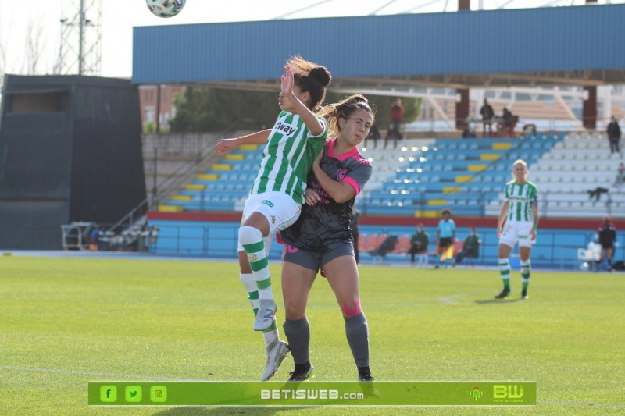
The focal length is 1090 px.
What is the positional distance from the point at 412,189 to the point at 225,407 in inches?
1315

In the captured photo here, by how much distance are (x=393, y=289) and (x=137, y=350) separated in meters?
11.1

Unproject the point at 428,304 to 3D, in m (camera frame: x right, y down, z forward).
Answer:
(1.73, 1.43, 16.27)

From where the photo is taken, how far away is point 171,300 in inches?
623

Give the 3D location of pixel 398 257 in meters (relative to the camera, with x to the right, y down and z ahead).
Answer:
(2.86, 1.66, 36.12)

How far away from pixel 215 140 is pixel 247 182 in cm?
545

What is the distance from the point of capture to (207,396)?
645 centimetres

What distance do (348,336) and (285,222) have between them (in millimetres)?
825

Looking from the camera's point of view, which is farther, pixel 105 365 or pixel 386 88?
pixel 386 88

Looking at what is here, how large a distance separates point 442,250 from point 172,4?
21.1m

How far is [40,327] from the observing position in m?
11.1

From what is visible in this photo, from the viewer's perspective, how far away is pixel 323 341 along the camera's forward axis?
1042cm

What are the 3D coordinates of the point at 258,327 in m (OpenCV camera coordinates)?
(-0.34, 0.77, 6.98)

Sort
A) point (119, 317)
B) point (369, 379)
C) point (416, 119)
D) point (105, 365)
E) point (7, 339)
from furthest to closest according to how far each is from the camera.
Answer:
point (416, 119) > point (119, 317) > point (7, 339) > point (105, 365) > point (369, 379)

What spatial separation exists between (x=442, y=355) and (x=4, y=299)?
25.2 feet

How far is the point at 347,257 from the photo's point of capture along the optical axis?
6.88 m

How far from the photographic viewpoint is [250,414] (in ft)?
19.8

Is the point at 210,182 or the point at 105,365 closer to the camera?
the point at 105,365

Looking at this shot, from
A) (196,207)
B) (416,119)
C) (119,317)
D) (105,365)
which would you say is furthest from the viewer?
(416,119)

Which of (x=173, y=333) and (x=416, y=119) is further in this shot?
(x=416, y=119)

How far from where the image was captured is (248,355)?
29.7 ft

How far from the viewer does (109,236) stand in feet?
137

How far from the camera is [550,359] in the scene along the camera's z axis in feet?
30.8
